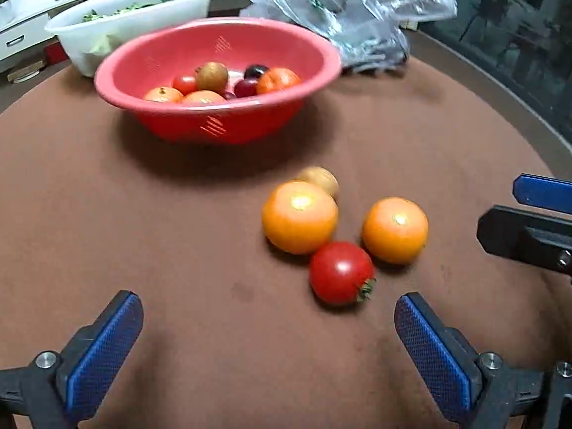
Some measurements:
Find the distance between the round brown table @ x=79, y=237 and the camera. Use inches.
about 6.6in
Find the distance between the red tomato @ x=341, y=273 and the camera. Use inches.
about 5.3in
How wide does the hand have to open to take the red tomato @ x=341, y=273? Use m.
about 0.031m
